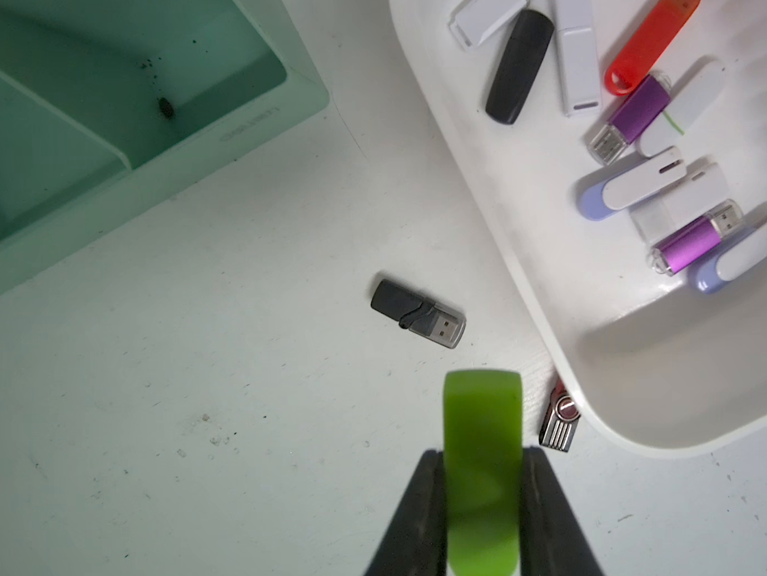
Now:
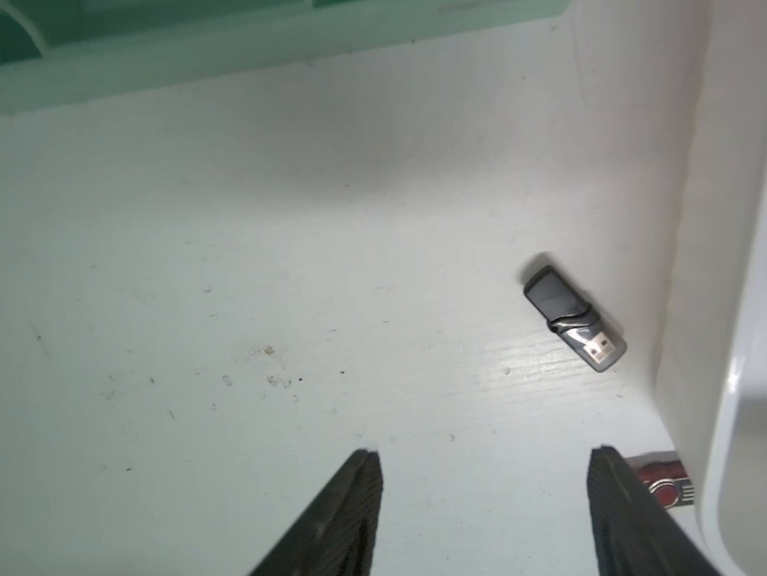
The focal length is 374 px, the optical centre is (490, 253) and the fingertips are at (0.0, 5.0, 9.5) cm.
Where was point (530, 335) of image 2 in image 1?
[394, 339]
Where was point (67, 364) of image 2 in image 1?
[61, 479]
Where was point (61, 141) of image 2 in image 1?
[21, 311]
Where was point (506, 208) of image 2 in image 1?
[338, 249]
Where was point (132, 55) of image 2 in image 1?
[36, 236]
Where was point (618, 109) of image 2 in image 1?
[395, 151]
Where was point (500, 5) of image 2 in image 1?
[263, 121]
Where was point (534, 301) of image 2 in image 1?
[380, 310]
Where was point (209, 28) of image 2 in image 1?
[75, 204]
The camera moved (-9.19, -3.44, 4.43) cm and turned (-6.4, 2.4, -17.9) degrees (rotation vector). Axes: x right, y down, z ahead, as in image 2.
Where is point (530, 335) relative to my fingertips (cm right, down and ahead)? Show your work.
Match in image 1: (394, 339)
Lens distortion: small
With the camera's turn undone = (394, 339) rotated by (6.4, -2.4, 17.9) degrees = (363, 262)
Shift in x = 363 − 530 = -167 px
Pixels from centre = 363 − 490 = -127 px
Depth = (focal length × move right − pixels from centre × move ahead) / shift = (374 × (-9.19) − (-127) × 4.43) / (-167) = (-3437.06 − (-562.61)) / (-167) = -2874.45 / (-167) = 17.2 cm
Right of the camera ≈ 1.8 cm
Down from the camera ≈ 3.5 cm
Offset = (right, down, depth) − fingertips = (1.8, 3.5, 17.2) − (0.0, 5.0, 9.5) = (1.8, -1.5, 7.7) cm
Would closing now pinch that exact spot? no
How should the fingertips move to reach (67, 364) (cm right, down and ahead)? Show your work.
Match in image 1: (61, 479)
Lens distortion: small, but non-square pixels can throw off triangulation
Depth ≈ 18.0 cm
Right of the camera ≈ -20.5 cm
Down from the camera ≈ 5.0 cm
Offset = (right, down, depth) − fingertips = (-20.5, 5.0, 18.0) − (0.0, 5.0, 9.5) = (-20.5, 0.0, 8.5) cm
Would closing now pinch that exact spot? no
